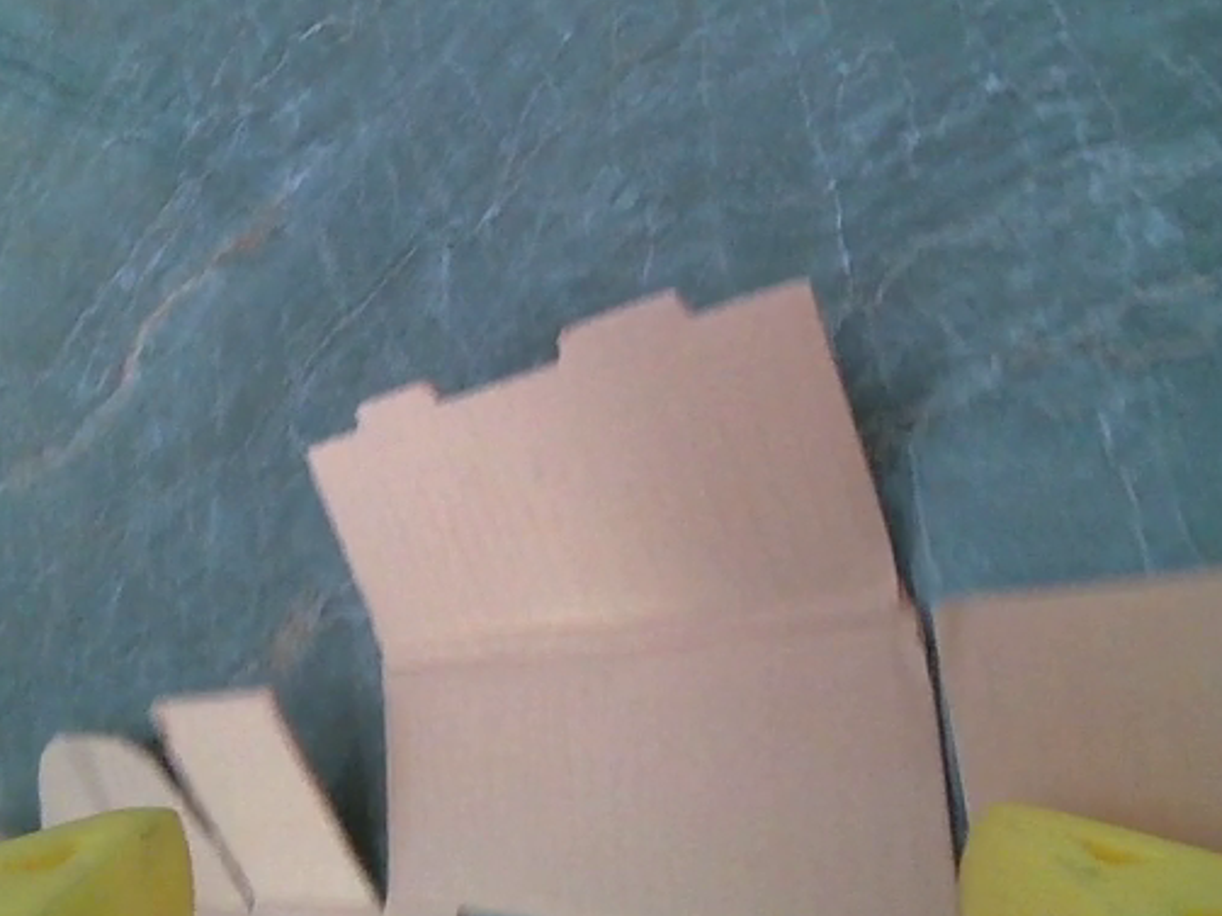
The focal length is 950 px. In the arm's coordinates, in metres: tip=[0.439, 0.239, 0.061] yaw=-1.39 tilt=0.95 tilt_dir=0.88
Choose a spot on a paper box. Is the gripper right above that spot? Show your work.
Paper box: pixel (671, 829)
Spot straight below the gripper: (773, 816)
Gap right in the image ≈ -0.015 m
Gap up in the image ≈ -0.003 m
Image right, in the arm's axes = (cos(yaw), sin(yaw)) = (cos(-1.39), sin(-1.39)) = (0.180, -0.984)
Image up, in the arm's axes = (-sin(yaw), cos(yaw)) = (0.984, 0.180)
Move = gap right × image right + gap up × image up = -0.015 × (0.180, -0.984) + (-0.003) × (0.984, 0.180) = (-0.006, 0.014) m
Goal = tip + move = (0.439, 0.239) + (-0.006, 0.014) = (0.433, 0.253) m
Distance to move = √((-0.006)² + 0.014²) = 0.015 m
Lined up (within 0.02 m)? 0.015 < 0.02, so yes
